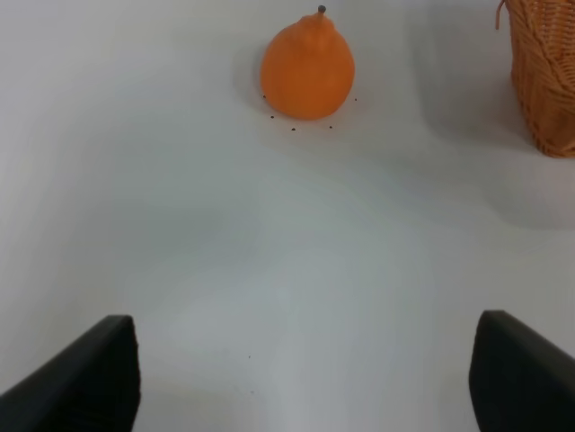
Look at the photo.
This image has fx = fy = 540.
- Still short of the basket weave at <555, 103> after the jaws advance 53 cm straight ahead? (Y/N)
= N
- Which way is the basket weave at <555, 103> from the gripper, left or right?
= right
